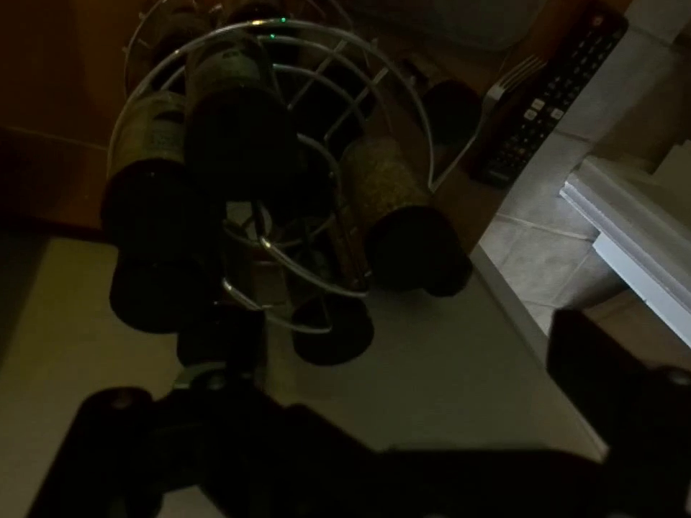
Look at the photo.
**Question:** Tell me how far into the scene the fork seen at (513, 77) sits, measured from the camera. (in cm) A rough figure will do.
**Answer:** It's 47 centimeters away.

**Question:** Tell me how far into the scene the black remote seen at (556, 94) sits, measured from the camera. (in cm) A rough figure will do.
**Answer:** Looks like 47 centimeters.

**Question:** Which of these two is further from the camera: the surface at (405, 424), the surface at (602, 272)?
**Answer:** Looks like the surface at (602, 272).

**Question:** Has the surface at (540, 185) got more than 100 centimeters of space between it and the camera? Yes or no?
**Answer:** Yes

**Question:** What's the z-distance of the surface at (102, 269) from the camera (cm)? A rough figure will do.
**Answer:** About 46 centimeters.

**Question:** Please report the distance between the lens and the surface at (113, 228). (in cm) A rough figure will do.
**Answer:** 21 centimeters.

